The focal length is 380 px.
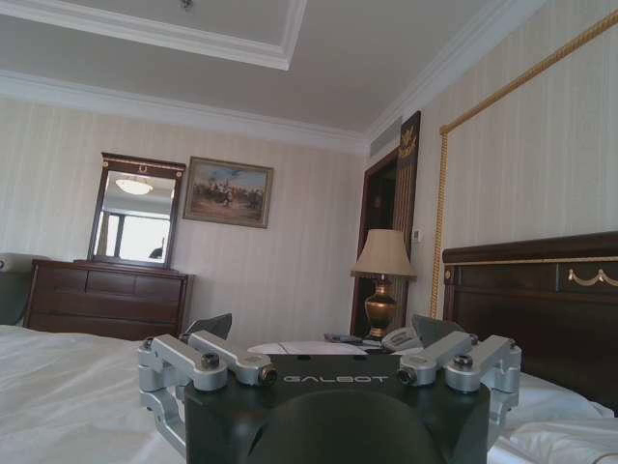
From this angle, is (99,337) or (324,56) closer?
(99,337)

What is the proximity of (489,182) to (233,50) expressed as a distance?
6.606 feet

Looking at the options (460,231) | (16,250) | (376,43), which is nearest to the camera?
(460,231)

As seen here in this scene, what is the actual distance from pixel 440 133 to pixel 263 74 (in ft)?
4.783

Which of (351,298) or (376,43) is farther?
(351,298)

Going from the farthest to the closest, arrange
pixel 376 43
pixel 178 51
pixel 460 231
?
1. pixel 178 51
2. pixel 376 43
3. pixel 460 231

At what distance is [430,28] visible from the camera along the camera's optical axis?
89.95 inches

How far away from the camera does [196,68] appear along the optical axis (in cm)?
295.5

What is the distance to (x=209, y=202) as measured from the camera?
360.3cm

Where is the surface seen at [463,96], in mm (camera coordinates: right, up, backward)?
(947, 832, -2250)

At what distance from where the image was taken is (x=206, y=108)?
3624 mm

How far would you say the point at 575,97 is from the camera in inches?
56.91

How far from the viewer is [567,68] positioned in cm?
150.1

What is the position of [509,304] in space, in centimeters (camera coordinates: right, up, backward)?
(87.0, -29.2, -159.9)

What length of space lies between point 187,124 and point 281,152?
939 millimetres

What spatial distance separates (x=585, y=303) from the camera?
124.9 cm

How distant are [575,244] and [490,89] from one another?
104.6cm

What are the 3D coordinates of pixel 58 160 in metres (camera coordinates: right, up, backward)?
(-2.218, 0.670, -3.383)

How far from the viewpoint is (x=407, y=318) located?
258.6 cm

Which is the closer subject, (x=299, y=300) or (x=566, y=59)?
(x=566, y=59)

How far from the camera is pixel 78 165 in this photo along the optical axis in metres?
3.411

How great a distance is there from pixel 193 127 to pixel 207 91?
452 mm

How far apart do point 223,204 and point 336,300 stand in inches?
56.81
